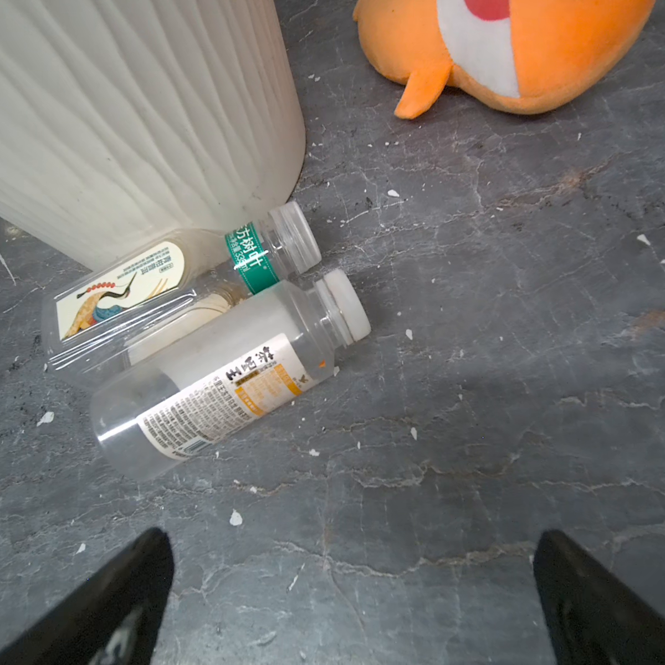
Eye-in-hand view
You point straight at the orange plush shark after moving 9.8cm to the right and 12.6cm up.
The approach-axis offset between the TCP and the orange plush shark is 19.5cm.
